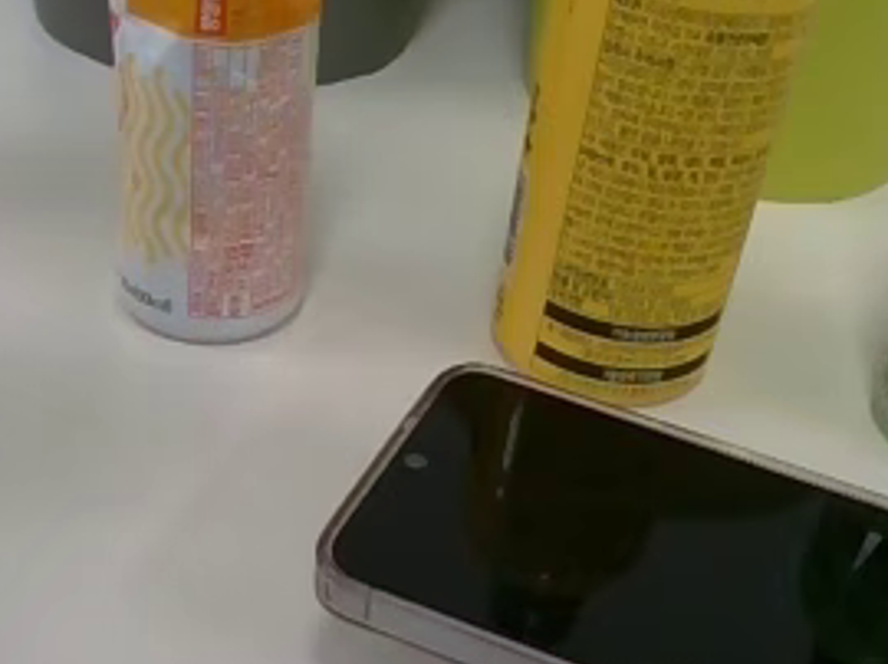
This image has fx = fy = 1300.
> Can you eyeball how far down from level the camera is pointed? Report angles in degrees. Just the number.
33
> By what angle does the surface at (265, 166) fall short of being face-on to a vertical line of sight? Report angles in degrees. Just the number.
90
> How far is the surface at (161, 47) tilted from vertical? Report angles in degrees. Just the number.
0
